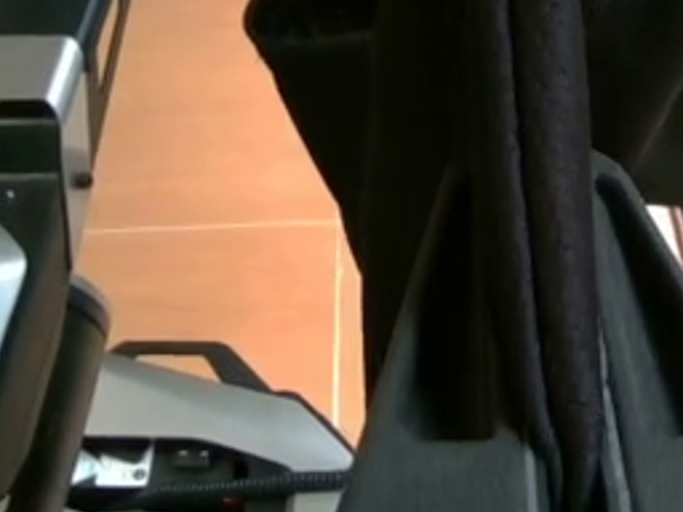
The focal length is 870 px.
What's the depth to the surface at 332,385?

1.31 m

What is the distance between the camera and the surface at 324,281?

1.41 m

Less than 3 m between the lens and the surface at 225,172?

yes

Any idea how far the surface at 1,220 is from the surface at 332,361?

0.88 m

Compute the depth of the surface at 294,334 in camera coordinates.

1.36 m

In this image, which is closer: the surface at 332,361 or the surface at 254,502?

the surface at 254,502

